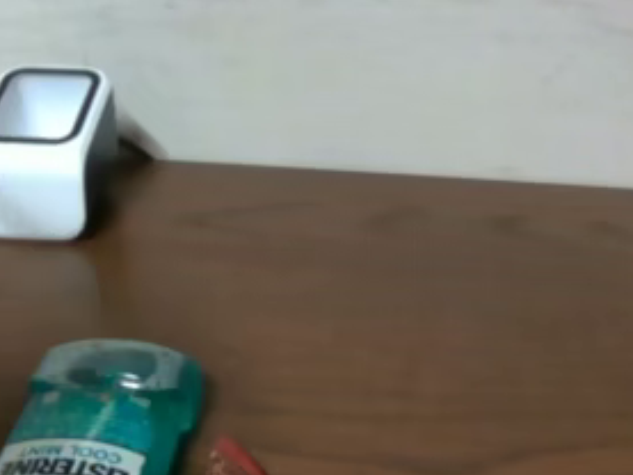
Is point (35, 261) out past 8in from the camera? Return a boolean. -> True
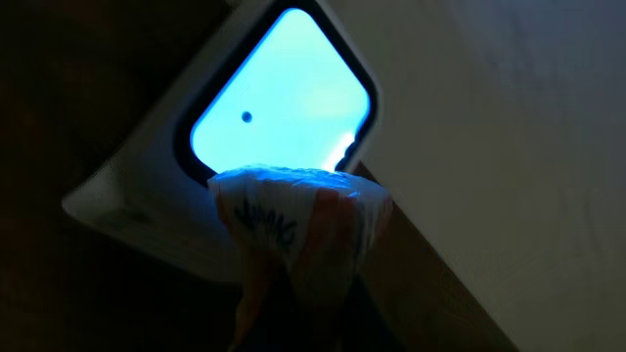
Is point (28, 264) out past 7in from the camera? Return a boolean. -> False
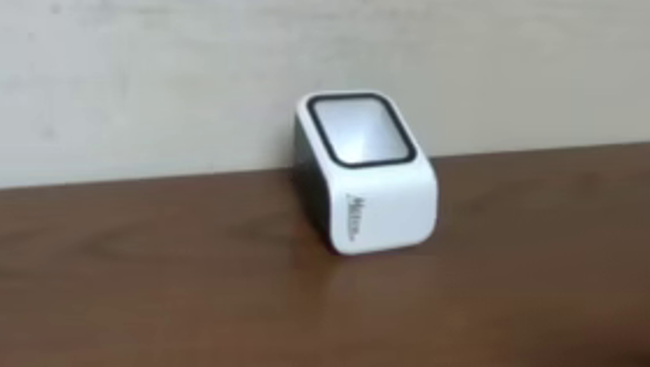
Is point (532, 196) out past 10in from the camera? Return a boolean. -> True
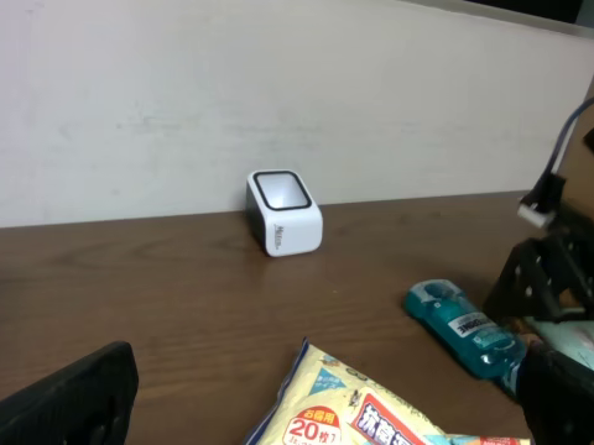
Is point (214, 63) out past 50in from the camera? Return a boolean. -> False
